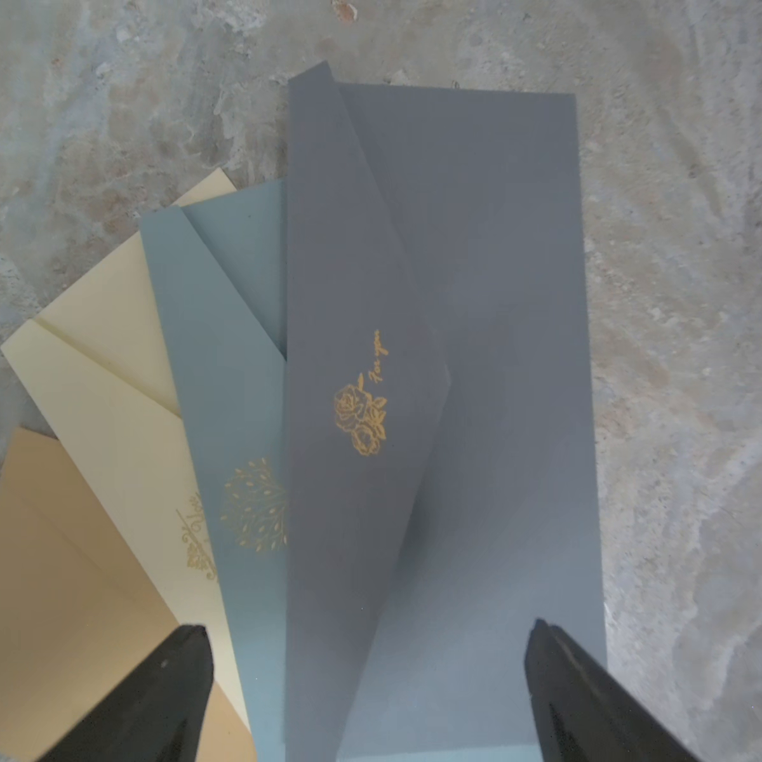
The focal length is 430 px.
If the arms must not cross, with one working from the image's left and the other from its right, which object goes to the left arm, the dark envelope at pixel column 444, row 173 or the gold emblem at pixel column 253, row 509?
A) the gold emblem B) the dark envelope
A)
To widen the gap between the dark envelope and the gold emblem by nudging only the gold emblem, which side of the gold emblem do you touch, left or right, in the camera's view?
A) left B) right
B)
